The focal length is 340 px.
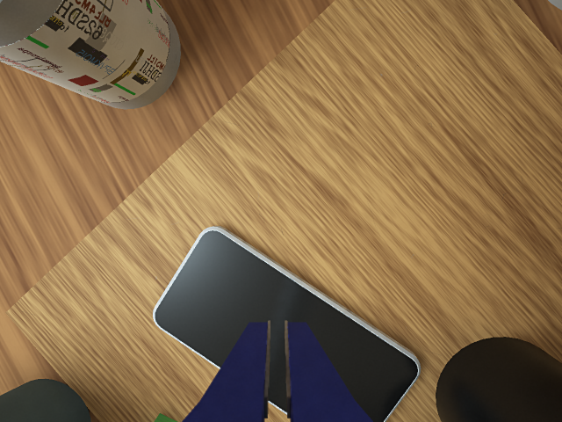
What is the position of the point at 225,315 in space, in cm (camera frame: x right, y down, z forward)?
(-3.2, 5.9, 19.2)

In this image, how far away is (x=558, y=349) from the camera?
7.31 inches

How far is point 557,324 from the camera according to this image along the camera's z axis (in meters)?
0.18

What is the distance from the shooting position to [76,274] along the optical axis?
207 millimetres

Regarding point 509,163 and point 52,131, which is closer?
point 509,163

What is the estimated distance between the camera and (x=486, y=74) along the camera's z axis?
18.0 centimetres

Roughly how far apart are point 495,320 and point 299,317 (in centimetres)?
10.8

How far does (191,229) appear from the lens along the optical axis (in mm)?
199

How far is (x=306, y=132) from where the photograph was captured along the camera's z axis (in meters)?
0.19

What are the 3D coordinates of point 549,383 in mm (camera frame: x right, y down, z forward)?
(113, 73, 144)

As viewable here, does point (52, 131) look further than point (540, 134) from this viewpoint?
Yes

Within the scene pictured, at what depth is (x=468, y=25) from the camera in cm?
17.9

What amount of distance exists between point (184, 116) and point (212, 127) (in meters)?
0.02

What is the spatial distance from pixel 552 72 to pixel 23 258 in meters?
0.32

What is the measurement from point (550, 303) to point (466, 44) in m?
0.15

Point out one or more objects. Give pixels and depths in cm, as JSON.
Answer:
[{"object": "phone", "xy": [266, 291], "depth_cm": 18.9}]

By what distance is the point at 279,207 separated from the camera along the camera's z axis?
0.636 ft
